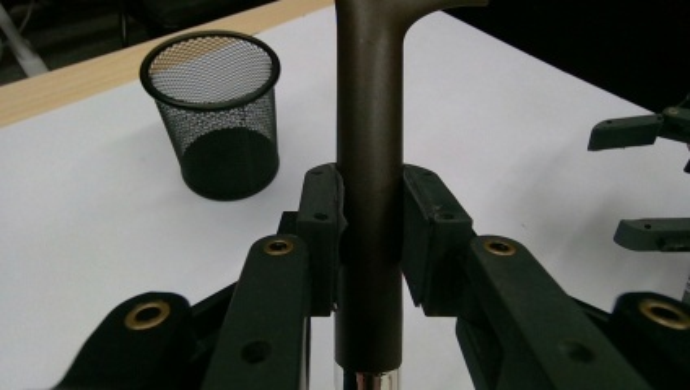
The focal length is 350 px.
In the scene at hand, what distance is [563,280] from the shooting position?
27.4 centimetres

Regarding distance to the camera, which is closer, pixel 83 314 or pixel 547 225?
pixel 83 314

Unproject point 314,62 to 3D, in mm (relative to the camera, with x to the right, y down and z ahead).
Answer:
(-36, -158, 420)

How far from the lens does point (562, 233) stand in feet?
0.994

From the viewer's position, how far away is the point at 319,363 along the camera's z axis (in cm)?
22.0

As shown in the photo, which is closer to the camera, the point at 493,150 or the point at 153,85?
the point at 153,85

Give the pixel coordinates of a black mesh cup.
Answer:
(217, 122)

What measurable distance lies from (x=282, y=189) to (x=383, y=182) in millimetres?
225

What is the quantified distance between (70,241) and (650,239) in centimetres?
37.3

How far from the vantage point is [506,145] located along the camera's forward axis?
365mm

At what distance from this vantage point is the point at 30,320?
21.8 cm

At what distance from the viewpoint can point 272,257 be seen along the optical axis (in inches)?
2.67

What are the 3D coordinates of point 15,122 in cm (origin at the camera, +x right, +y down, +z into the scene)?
(-32.0, -7.1, 34.1)

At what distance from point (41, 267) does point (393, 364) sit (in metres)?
0.268

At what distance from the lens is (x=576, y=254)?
0.290m

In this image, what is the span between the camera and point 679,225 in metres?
0.192

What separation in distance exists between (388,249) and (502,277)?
30 mm

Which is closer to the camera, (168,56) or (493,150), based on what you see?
(168,56)
